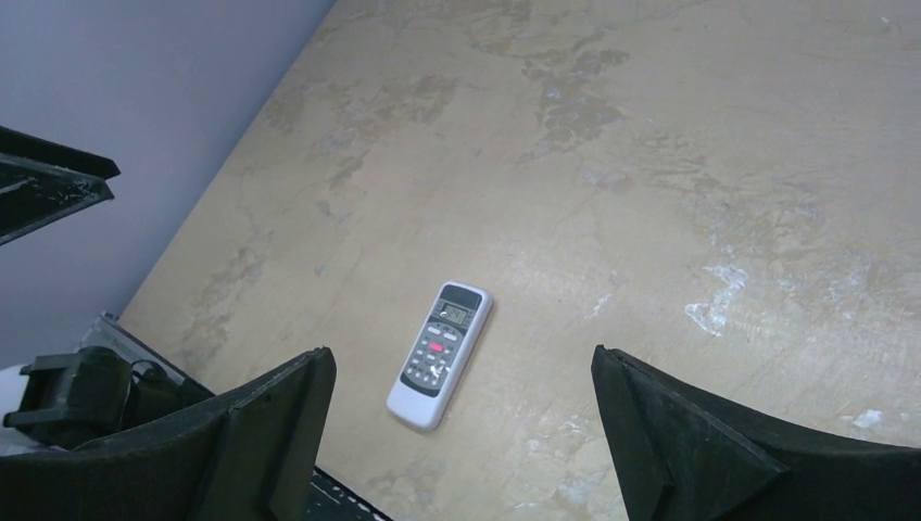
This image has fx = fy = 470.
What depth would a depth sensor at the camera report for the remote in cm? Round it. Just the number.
43
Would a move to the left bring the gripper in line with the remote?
yes
